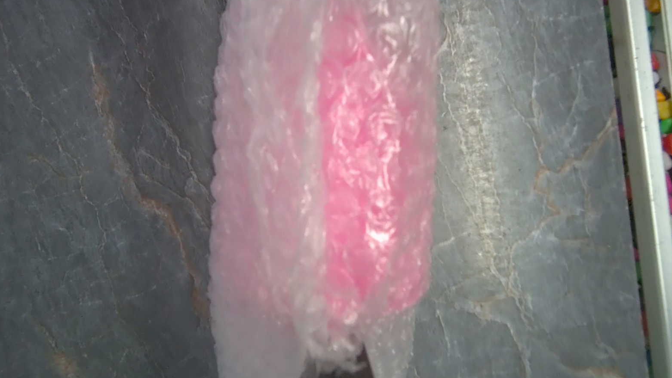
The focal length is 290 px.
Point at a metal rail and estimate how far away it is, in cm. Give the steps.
Location: (647, 187)
Edges: (629, 178), (664, 174)
Apparent size = √((664 − 629)² + (178 − 174)²) = 35 px
True size ≈ 1.8 cm
Depth = focal length × true size ÷ apparent size = 290 × 1.8 ÷ 35 = 14.9 cm
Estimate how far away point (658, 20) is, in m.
0.157
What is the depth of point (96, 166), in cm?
18.1
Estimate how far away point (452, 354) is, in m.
0.163
